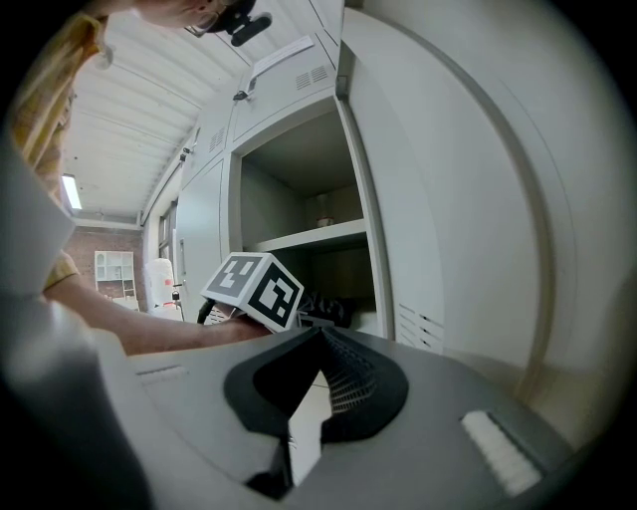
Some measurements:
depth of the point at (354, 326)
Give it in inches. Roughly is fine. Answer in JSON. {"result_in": 12}
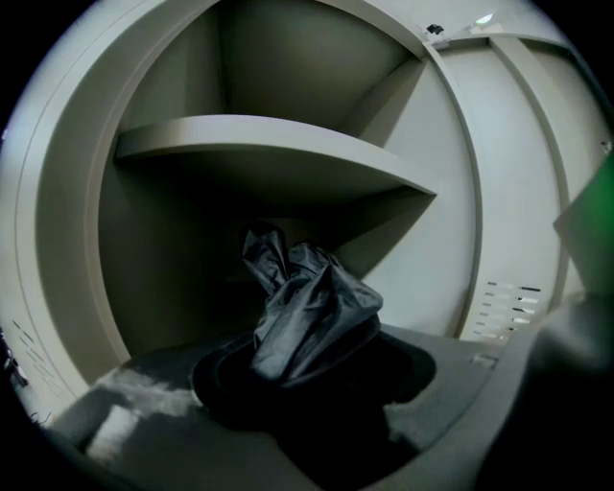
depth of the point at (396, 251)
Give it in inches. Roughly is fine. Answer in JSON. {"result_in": 8}
